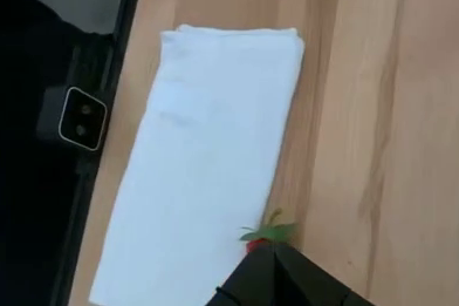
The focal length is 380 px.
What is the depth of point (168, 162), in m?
0.300
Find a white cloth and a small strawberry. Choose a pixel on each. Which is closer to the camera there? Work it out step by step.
White cloth: pixel (205, 151), depth ≈ 29.2 cm
Small strawberry: pixel (273, 232), depth ≈ 25.4 cm
Compare the depths: 25.4 < 29.2
Answer: small strawberry
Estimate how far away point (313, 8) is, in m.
0.294
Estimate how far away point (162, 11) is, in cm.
34.2
